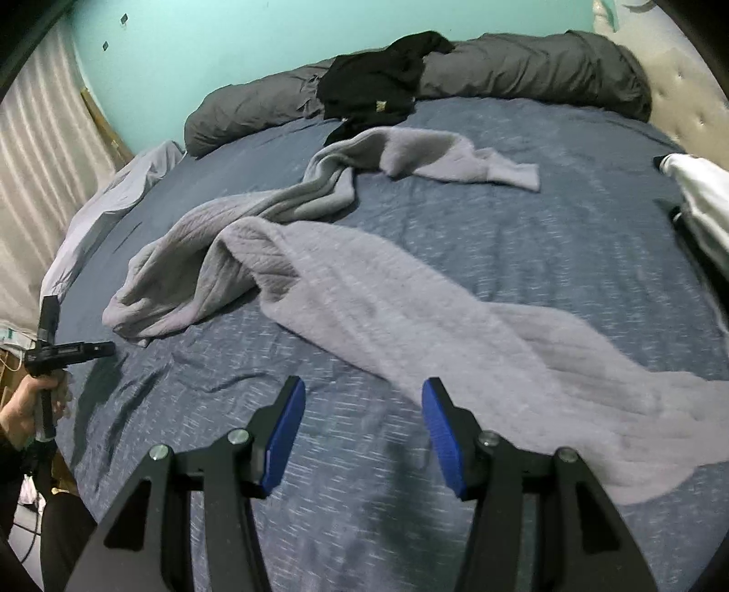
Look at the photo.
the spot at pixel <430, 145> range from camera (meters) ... 0.357
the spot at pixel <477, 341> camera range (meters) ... 0.179
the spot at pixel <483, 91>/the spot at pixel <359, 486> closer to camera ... spot at pixel <359, 486>
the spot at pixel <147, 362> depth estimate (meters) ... 0.299
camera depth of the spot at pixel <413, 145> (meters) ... 0.347
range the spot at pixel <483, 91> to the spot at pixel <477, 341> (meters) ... 0.787
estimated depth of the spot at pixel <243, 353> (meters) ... 0.265
